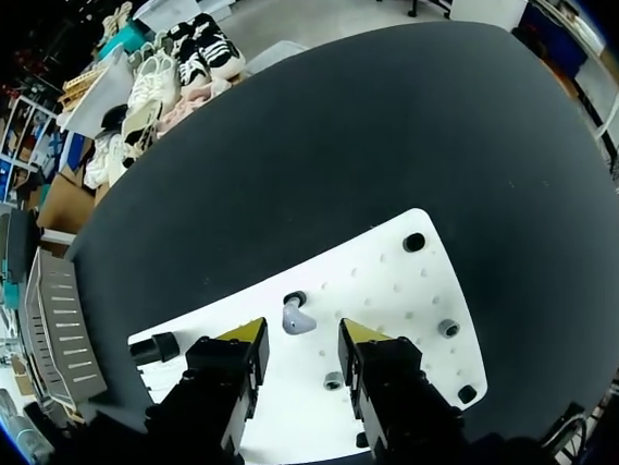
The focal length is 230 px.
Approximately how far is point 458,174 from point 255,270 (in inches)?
6.55

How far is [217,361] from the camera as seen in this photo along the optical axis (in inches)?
2.66

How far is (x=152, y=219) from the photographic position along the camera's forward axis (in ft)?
0.619

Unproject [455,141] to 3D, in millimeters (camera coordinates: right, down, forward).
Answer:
(116, -73, 145)

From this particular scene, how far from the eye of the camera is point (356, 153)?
158 millimetres

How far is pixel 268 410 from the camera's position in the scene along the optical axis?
13.3 cm

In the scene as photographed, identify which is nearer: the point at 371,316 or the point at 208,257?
the point at 371,316

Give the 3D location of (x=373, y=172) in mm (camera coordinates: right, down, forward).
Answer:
(45, -42, 154)

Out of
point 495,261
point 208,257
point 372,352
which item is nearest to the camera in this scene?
point 372,352

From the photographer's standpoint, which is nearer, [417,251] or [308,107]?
[417,251]

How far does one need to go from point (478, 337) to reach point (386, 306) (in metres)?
0.080

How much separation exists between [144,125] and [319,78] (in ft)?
1.712

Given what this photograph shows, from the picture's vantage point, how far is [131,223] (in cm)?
19.6

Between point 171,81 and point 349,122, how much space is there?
2.331 ft

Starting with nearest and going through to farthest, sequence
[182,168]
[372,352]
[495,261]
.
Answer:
[372,352] → [495,261] → [182,168]

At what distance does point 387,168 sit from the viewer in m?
0.152

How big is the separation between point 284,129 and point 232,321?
0.154 metres

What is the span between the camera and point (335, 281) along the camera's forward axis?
0.459 ft

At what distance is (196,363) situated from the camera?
6.4 cm

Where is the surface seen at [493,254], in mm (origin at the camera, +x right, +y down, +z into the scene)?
(133, 15, 127)

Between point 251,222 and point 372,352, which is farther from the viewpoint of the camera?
point 251,222

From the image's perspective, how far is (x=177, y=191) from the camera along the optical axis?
18.6 centimetres

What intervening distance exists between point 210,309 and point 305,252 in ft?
0.274
